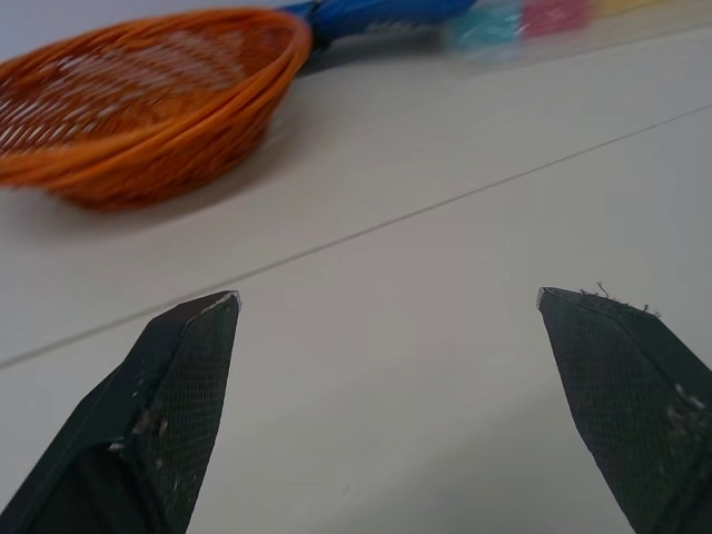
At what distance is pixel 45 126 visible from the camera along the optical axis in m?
0.413

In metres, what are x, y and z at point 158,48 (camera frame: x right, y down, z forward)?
(-0.207, -0.230, 0.448)

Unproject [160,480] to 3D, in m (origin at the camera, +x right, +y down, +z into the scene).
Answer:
(-0.028, 0.031, 0.062)

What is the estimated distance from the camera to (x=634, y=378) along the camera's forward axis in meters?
0.069

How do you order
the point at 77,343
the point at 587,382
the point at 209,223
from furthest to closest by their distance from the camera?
1. the point at 209,223
2. the point at 77,343
3. the point at 587,382

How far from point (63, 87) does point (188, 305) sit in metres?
0.472

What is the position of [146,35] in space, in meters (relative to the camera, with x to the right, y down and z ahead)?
(-0.215, -0.239, 0.437)

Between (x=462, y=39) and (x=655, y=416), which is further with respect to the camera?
(x=462, y=39)

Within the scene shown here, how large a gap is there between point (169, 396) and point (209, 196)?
28.9cm

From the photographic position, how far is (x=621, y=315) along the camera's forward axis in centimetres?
7.6

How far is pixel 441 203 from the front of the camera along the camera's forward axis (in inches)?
11.18

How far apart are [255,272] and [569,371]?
198 millimetres

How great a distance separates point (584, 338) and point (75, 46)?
1.722 feet

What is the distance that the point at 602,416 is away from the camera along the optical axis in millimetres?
78

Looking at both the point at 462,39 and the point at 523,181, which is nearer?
the point at 523,181

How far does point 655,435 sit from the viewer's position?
0.065m

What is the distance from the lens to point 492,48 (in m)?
0.477

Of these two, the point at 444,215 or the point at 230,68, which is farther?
the point at 230,68

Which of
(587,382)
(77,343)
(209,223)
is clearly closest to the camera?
(587,382)

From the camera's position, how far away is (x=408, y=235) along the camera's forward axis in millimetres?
263

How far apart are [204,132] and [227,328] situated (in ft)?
0.754

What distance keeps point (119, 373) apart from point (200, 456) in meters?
0.022

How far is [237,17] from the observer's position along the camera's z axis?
0.413 meters
